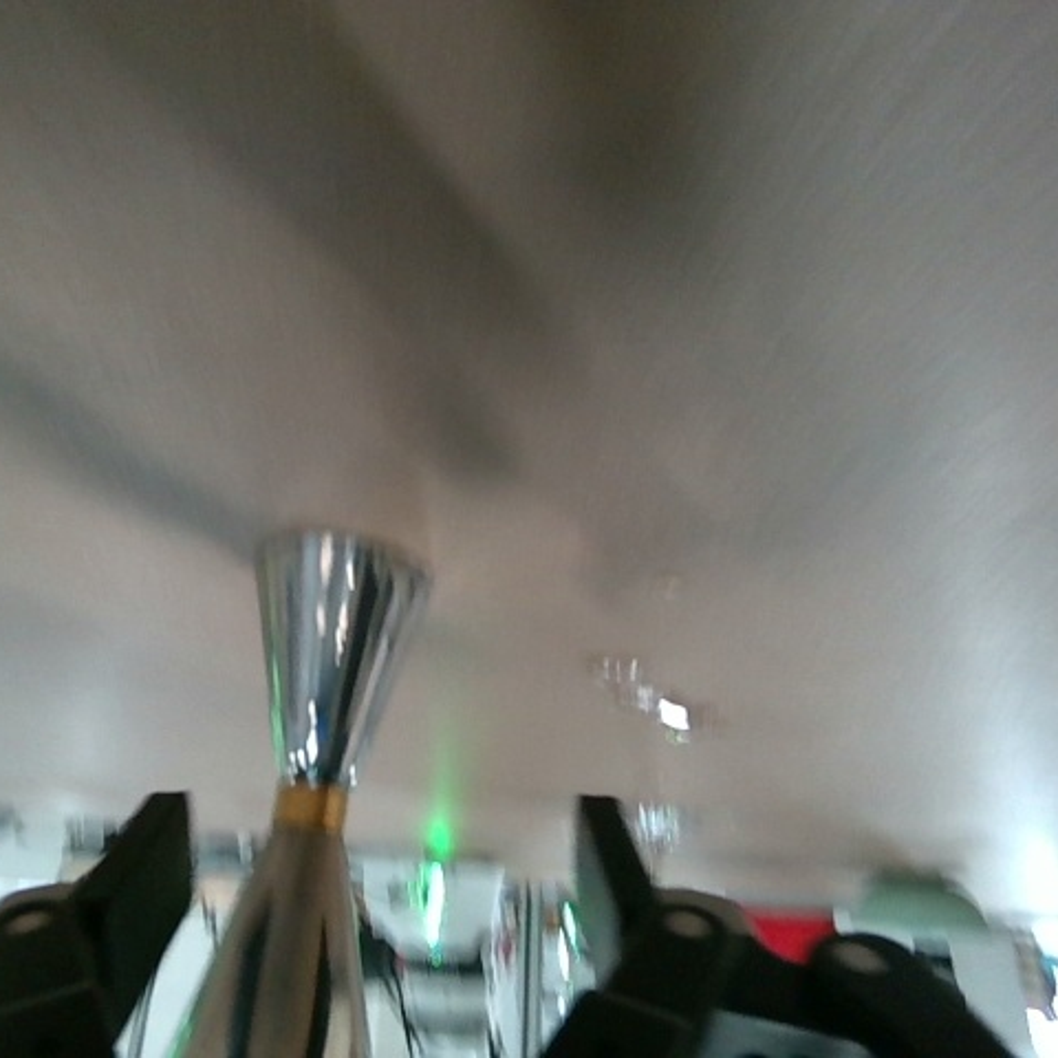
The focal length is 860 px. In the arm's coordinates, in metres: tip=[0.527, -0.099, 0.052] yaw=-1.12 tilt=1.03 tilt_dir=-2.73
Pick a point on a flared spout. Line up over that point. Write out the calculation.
Flared spout: pixel (329, 638)
Going straight down, the gripper lands at: (380, 861)
Error right in the image: about -0.014 m
Error up in the image: about 0.007 m
Image right, in the arm's axes = (cos(yaw), sin(yaw)) = (cos(-1.12), sin(-1.12)) = (0.436, -0.900)
Image up, in the arm's axes = (-sin(yaw), cos(yaw)) = (0.900, 0.436)
Move = error right * image right + error up * image up = -0.014 * (0.436, -0.900) + 0.007 * (0.900, 0.436) = (0.000, 0.016) m
Target = tip + move = (0.527, -0.099) + (0.000, 0.016) = (0.527, -0.083) m
Length of the move = sqrt(0.000^2 + 0.016^2) = 0.016 m
Already lined up (within 0.02 m)? 0.016 < 0.02, so yes
